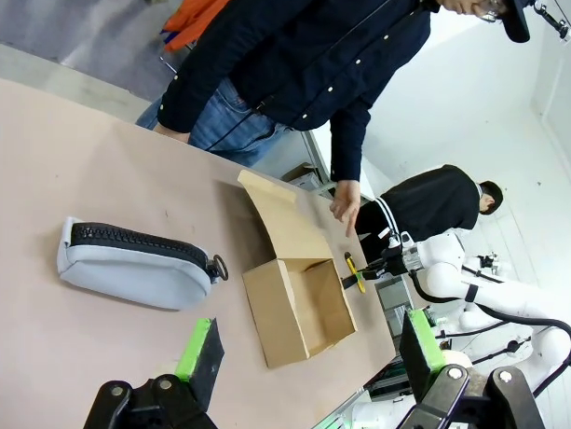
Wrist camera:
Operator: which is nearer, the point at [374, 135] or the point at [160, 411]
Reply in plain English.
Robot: The point at [160, 411] is in front.
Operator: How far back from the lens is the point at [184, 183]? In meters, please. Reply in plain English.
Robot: About 0.60 m from the camera.
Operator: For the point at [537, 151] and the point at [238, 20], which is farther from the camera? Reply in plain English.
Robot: The point at [537, 151], I'd say.
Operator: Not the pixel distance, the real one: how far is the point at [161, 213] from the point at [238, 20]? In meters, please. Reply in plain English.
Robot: roughly 0.36 m
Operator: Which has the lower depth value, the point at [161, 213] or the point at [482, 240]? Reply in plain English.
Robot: The point at [161, 213], by the look of it.
